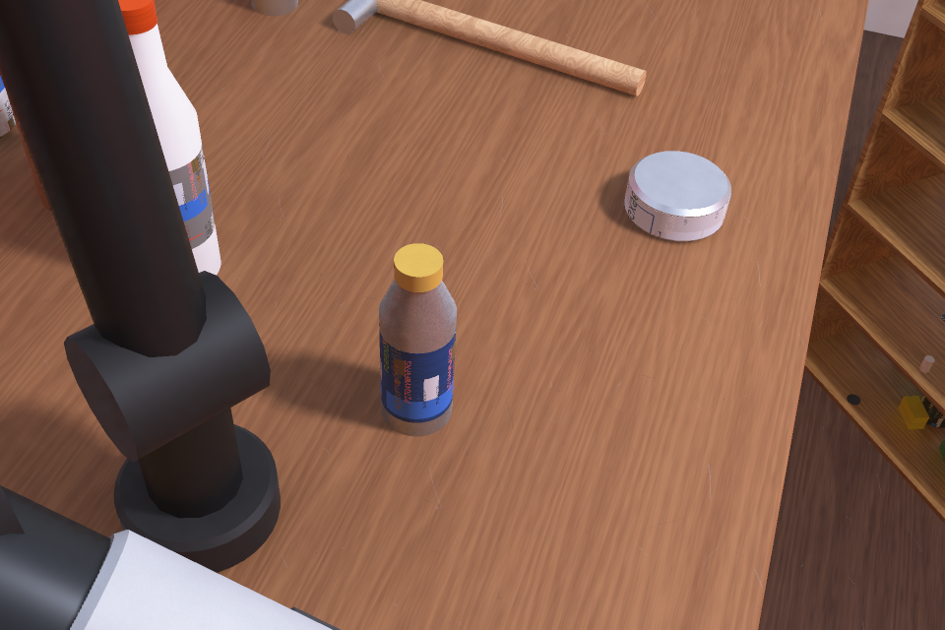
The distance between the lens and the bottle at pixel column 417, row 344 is 26.7 inches.
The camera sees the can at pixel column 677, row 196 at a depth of 34.8 inches.
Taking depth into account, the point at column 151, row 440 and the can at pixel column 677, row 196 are 19.3 inches apart.
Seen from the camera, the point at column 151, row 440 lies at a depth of 22.2 inches.
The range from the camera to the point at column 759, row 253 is 35.2 inches.
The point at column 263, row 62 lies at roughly 41.5 inches from the camera.
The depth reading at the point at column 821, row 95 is 41.7 inches.
